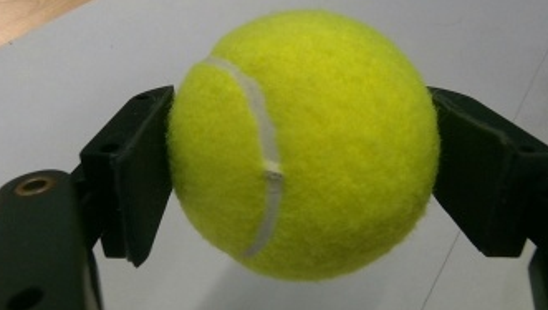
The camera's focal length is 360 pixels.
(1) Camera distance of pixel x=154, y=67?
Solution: approximately 245 mm
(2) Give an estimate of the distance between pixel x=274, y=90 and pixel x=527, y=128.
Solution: approximately 265 mm
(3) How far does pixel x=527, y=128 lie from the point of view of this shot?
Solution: approximately 256 mm
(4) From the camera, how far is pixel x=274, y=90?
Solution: approximately 63 mm
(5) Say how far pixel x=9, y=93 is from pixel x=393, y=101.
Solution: approximately 245 mm
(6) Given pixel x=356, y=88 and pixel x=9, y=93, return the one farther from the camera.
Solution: pixel x=9, y=93
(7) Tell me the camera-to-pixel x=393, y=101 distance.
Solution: approximately 65 mm
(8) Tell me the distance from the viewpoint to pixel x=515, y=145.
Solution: approximately 72 mm
